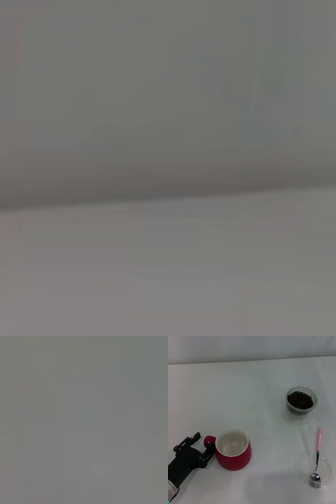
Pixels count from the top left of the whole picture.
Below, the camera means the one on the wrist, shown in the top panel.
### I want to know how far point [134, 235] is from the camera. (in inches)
20.5 inches

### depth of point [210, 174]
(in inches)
22.9 inches

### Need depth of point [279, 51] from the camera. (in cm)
56.7 centimeters

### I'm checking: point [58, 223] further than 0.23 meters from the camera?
Yes

